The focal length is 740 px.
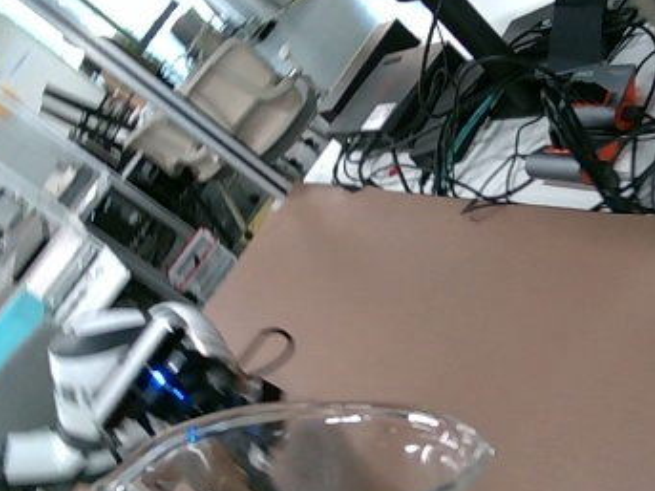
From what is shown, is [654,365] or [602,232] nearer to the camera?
[654,365]

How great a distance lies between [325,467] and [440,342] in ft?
2.09

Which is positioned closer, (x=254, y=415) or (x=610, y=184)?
(x=254, y=415)

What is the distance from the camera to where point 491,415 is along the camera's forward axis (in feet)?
2.05

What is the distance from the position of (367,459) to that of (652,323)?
477 mm

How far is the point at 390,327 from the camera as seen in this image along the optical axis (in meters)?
0.85

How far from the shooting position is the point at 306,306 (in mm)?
1073

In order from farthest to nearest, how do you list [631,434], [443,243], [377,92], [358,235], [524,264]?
[377,92]
[358,235]
[443,243]
[524,264]
[631,434]

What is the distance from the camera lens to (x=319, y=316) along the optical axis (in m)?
1.02

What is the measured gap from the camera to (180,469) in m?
0.12

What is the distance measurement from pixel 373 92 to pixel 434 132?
0.931 feet

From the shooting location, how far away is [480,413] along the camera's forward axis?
0.64 metres

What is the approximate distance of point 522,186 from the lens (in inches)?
32.06

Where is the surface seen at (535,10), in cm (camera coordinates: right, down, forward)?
(28.3, -31.9, 100.0)

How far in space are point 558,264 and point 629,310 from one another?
0.12 meters

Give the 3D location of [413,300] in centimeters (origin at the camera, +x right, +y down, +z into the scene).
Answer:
(10.0, 6.4, 84.7)

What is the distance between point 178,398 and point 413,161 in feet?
2.19

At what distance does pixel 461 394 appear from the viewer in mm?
676

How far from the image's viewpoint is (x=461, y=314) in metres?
0.76

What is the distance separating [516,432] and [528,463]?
3.3 centimetres

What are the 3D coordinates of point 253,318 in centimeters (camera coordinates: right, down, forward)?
(-11.9, 11.9, 121.3)

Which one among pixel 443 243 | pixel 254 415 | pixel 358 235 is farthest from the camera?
pixel 358 235

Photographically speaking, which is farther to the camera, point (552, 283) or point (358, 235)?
point (358, 235)
